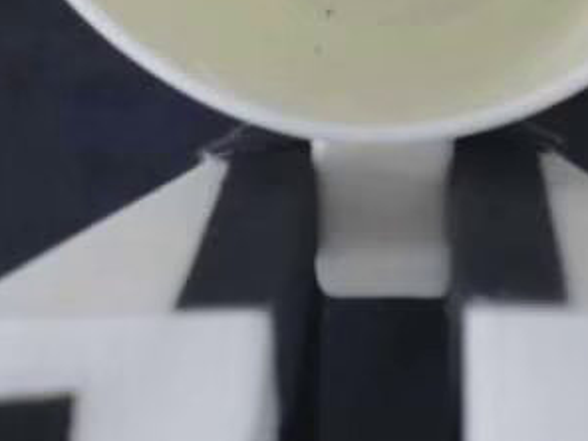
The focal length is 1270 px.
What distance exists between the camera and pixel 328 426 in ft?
0.846

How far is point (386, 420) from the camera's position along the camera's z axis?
0.257 metres

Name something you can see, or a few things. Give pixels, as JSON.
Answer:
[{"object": "handle", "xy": [382, 209]}]

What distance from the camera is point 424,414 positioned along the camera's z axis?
0.256 meters

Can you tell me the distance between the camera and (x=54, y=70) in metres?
0.263

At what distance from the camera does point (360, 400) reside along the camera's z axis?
0.257 metres

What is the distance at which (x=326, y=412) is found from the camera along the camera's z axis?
258 millimetres

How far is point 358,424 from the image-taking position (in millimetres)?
257
